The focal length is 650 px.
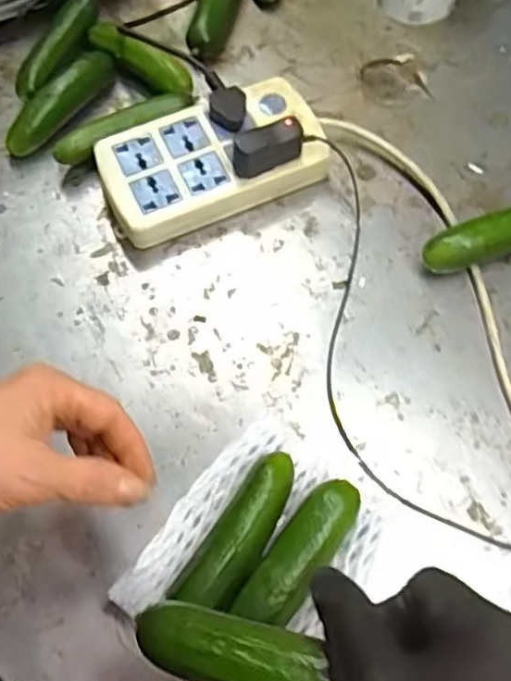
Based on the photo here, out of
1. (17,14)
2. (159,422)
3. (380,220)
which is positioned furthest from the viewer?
(17,14)

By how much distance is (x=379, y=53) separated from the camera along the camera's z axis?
0.606 m

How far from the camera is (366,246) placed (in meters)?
0.531

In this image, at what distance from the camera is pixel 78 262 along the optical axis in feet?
1.714

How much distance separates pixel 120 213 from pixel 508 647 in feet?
1.273

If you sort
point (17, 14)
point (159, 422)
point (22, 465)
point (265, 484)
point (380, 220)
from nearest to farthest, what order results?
1. point (22, 465)
2. point (265, 484)
3. point (159, 422)
4. point (380, 220)
5. point (17, 14)

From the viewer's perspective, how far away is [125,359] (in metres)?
0.490

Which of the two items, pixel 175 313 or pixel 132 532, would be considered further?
pixel 175 313

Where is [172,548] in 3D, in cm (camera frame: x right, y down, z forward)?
(-5.3, 13.1, 41.3)

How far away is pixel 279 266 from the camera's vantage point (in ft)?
1.727

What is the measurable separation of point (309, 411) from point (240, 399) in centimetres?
5.1

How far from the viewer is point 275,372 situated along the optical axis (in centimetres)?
48.9

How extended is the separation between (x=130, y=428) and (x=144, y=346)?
6.18 inches

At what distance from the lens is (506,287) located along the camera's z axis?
1.708ft

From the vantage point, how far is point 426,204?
1.808 ft

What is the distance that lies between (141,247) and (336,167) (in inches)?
7.07

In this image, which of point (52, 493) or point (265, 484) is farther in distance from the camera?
point (265, 484)

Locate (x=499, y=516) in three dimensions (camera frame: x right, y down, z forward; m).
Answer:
(0.163, 0.118, 0.452)

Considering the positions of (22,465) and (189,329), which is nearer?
(22,465)

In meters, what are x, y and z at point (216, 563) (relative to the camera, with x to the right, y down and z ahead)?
(-0.024, 0.133, 0.390)

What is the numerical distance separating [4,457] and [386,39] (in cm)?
52.1

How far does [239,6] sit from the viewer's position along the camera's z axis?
628 millimetres

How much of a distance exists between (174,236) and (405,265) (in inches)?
7.38
